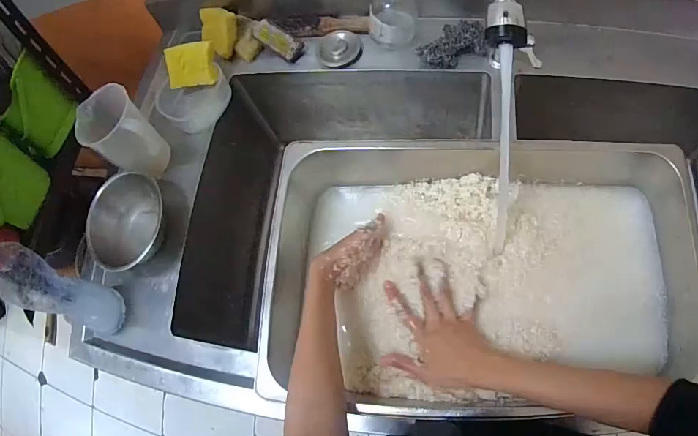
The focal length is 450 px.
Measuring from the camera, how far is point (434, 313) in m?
0.520

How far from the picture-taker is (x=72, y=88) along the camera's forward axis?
0.728 metres

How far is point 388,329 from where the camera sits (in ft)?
1.714

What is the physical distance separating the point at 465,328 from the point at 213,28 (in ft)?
2.392

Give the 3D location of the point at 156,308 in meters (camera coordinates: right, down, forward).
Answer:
(-0.329, 0.155, 0.699)

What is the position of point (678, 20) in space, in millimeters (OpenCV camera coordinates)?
(644, -391, 650)

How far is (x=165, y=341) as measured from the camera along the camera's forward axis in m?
0.676

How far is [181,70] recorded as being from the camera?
0.787 metres

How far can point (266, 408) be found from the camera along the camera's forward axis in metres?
0.603

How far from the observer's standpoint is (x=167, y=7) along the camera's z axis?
90.6 cm

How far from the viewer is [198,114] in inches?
31.04

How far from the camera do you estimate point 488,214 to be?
0.574m

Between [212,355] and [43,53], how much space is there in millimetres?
606

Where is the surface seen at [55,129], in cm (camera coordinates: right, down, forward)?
(-54.0, -13.8, 67.2)
